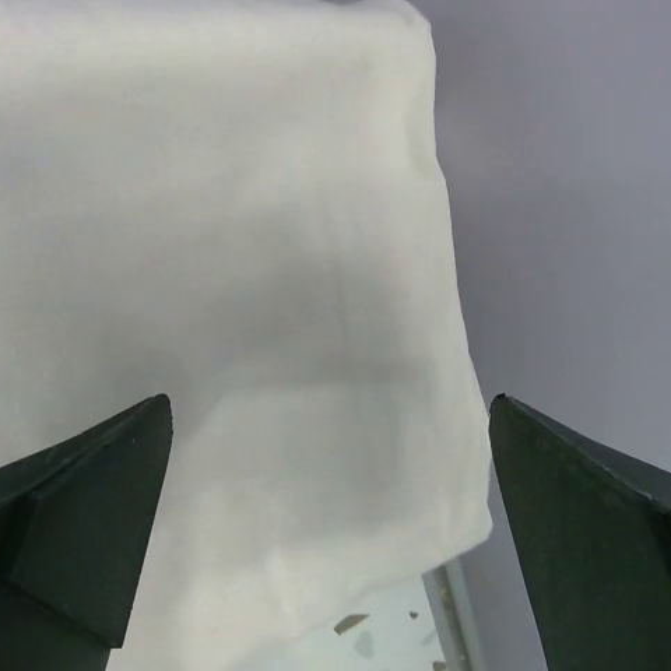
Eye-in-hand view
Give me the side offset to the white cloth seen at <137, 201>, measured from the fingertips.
About 2.4 inches to the left.

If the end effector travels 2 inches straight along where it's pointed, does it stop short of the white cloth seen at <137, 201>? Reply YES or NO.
YES

